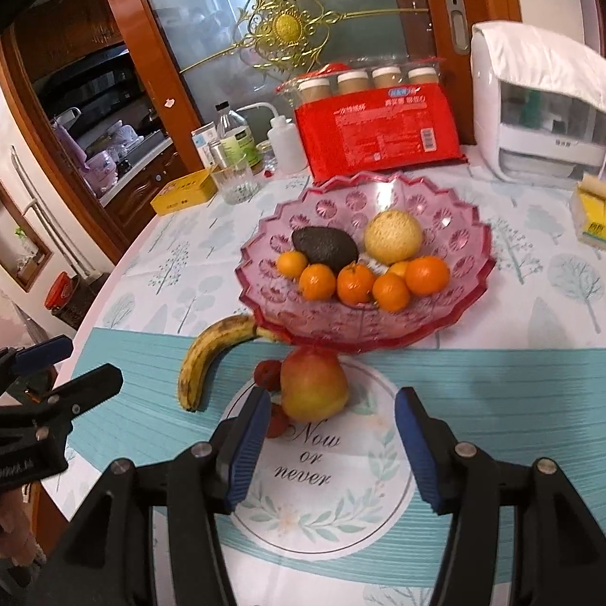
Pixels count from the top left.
[request] If this photo were rotated a quarter turn clockwise, would the dark avocado end up above or below the banana?
[reply] below
[request] To shove the tissue box near column 195, row 188 toward the middle of the image, which side of it do you press on, left or right?
[reply] left
[request] Is it true or false that the dark avocado lies on the side of the banana opposite the right?
[reply] false
